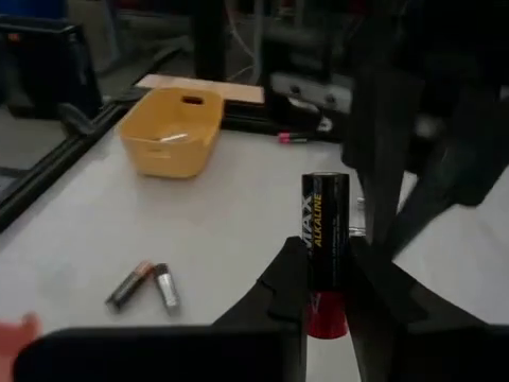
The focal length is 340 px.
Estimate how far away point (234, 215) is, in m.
0.391
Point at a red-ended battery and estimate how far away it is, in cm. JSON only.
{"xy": [323, 185], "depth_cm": 9.7}
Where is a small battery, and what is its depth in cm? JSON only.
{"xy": [125, 291], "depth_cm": 29.4}
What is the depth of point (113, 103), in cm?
54.4
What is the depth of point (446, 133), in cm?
14.4
